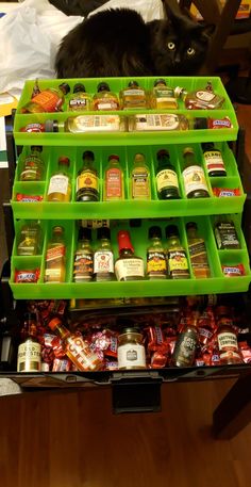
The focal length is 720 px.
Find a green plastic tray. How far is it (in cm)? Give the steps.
Location: (127, 204)
Edges: (14, 189), (239, 184)
Apparent span = √((239 − 14)² + (189 − 184)²) = 225 px
True span ≈ 37.5 cm
Depth = focal length × true span ÷ apparent span = 720 × 37.5 ÷ 225 = 120.0 cm
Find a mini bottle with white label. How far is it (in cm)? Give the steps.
Location: (103, 256)
Edges: (103, 227), (103, 280)
Apparent span = 280 − 227 = 53 px
True span ≈ 9.0 cm
Depth = focal length × true span ÷ apparent span = 720 × 9.0 ÷ 53 = 122.3 cm
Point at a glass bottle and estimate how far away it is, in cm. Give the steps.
Location: (29, 346)
Edges: (28, 371), (31, 313)
Apparent span = √((31 − 28)² + (371 − 313)²) = 58 px
True span ≈ 9.7 cm
Depth = focal length × true span ÷ apparent span = 720 × 9.7 ÷ 58 = 120.4 cm
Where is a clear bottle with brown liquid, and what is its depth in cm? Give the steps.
Location: (55, 257)
Edges: (53, 281), (57, 226)
Apparent span = √((57 − 53)² + (281 − 226)²) = 55 px
True span ≈ 9.4 cm
Depth = focal length × true span ÷ apparent span = 720 × 9.4 ÷ 55 = 123.1 cm
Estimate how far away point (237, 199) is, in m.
1.192
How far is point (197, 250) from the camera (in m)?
1.262
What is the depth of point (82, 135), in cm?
120.4
